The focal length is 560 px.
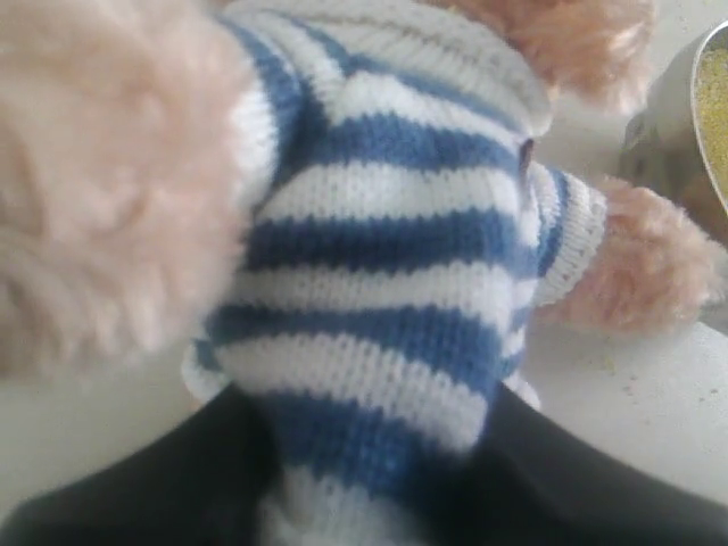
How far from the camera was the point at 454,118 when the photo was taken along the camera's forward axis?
0.308ft

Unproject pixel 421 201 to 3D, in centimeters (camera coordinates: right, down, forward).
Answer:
(0.9, -0.7, 8.8)

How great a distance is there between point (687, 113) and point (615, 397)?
11.2 centimetres

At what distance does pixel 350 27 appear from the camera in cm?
10.2

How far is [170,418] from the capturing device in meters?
0.170

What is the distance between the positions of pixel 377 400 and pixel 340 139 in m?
0.040

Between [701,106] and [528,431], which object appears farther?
[701,106]

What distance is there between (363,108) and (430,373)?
0.043 meters

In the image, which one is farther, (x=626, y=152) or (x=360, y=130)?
(x=626, y=152)

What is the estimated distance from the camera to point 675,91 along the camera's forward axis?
0.669ft

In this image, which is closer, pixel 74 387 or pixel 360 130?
pixel 360 130

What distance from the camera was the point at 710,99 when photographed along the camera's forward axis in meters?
0.236

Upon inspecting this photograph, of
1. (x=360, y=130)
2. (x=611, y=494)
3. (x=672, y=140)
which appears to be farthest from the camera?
(x=672, y=140)

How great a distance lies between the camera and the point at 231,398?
0.091m

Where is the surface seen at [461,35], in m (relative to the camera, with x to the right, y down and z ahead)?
(0.018, -0.038, 0.101)

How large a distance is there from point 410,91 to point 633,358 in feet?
0.628

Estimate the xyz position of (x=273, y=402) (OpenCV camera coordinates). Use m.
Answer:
(-0.014, 0.024, 0.086)

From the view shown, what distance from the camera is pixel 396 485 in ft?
0.265

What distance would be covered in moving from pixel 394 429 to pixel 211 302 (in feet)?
0.116

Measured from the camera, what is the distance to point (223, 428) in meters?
0.082

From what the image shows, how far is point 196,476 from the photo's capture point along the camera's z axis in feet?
0.227

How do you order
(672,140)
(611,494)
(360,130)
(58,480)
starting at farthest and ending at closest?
(672,140), (58,480), (360,130), (611,494)

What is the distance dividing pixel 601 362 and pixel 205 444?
0.639 feet
